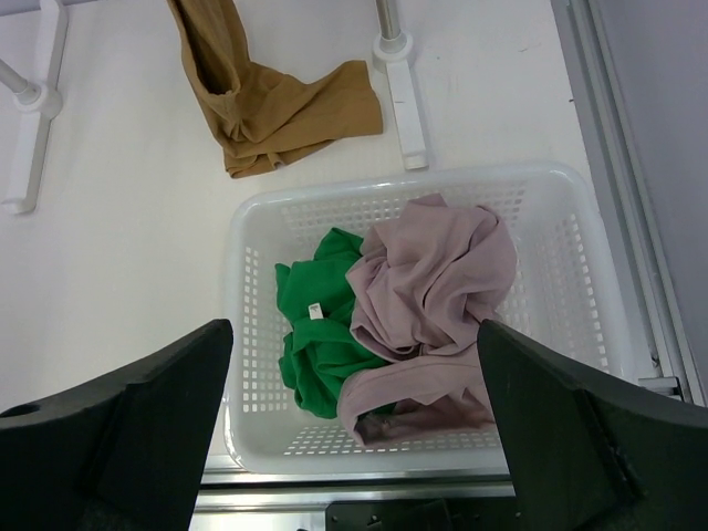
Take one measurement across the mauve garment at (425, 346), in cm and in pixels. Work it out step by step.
Real size ≈ 22.7 cm
Opposite edges: (419, 437), (437, 195)
Size in pixels = √((437 − 419)² + (437 − 195)²) = 243 px
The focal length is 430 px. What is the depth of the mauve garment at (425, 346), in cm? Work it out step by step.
Distance = focal length × real size / size in pixels = 430 × 22.7 / 243 = 40.2 cm
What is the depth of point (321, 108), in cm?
56.6
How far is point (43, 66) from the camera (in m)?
0.65
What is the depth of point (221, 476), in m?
0.47
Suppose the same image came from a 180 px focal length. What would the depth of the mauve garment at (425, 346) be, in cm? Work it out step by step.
Distance = focal length × real size / size in pixels = 180 × 22.7 / 243 = 16.8 cm
